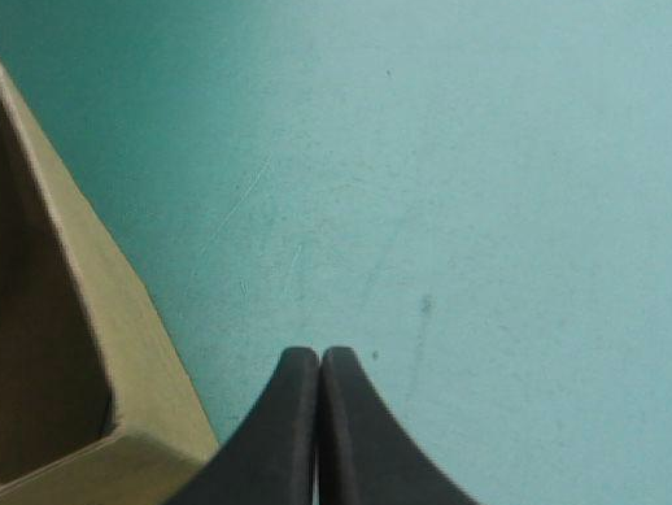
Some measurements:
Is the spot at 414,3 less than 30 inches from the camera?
yes
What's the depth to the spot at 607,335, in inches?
13.3 inches
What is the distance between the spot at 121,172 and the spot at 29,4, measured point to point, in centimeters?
13.5 centimeters
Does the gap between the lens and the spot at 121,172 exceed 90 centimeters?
no
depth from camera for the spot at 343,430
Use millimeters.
90 millimeters
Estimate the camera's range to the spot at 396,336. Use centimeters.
32.8 centimeters
